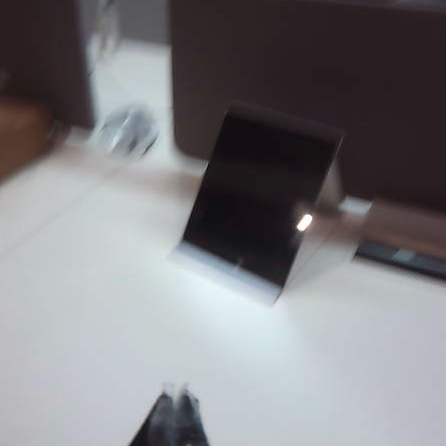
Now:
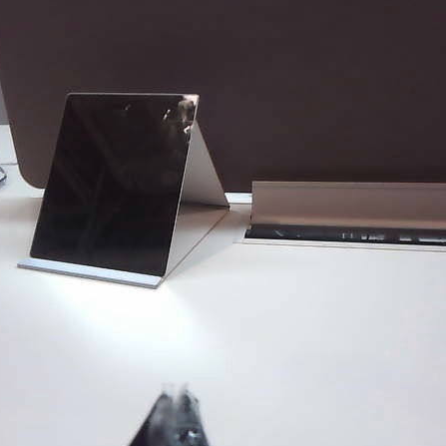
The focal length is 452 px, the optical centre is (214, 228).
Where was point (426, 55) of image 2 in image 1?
out of view
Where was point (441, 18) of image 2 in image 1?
out of view
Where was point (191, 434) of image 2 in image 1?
on the gripper
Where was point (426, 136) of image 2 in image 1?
out of view
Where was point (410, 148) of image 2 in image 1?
out of view
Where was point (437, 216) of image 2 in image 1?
out of view
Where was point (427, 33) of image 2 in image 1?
out of view
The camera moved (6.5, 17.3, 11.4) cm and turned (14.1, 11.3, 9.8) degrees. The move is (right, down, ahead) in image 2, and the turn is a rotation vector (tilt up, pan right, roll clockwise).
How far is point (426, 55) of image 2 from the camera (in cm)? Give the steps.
In image 1: out of view, so can't triangulate
Depth by eye ≈ 55.9 cm
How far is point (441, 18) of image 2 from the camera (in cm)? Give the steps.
In image 1: out of view, so can't triangulate
Depth by eye ≈ 54.0 cm
